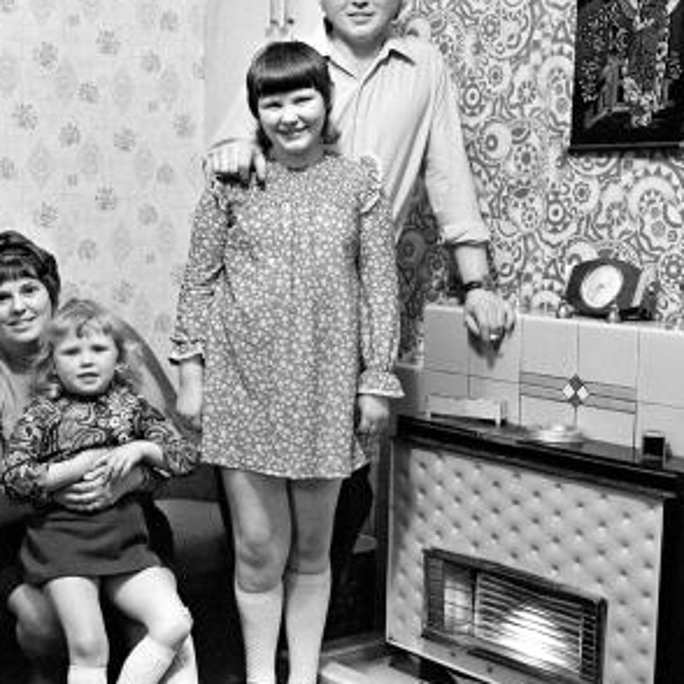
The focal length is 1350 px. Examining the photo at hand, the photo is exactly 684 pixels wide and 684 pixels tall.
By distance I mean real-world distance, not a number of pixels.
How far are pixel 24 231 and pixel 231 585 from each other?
122 cm

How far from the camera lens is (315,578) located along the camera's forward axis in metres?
3.00

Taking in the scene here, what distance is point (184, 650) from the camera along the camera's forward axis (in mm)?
2619

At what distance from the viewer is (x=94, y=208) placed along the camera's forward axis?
3.88 metres

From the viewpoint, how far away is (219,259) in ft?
9.62

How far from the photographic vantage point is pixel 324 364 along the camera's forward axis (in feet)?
9.24

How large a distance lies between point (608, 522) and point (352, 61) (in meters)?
1.22

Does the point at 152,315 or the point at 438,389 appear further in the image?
the point at 152,315

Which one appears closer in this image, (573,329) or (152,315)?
(573,329)

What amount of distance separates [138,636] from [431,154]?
130cm

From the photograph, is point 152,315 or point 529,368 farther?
point 152,315

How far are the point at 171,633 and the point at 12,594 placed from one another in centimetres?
38

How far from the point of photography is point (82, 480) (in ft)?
8.57

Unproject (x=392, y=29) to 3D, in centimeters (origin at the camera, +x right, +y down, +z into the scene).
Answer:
(12, -78, 341)

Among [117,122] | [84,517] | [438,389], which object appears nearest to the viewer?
[84,517]

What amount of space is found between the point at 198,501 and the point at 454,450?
75 centimetres

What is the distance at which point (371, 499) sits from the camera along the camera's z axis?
126 inches

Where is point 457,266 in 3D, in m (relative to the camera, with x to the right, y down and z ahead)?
(0.27, -0.18, 3.23)

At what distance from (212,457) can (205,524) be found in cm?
37

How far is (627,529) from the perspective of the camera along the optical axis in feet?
8.75

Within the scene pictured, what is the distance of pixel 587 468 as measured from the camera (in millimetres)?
2725

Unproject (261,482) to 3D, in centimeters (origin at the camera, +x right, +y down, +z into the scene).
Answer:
(-17, 30, 287)

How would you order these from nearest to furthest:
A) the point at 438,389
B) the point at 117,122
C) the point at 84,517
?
the point at 84,517
the point at 438,389
the point at 117,122
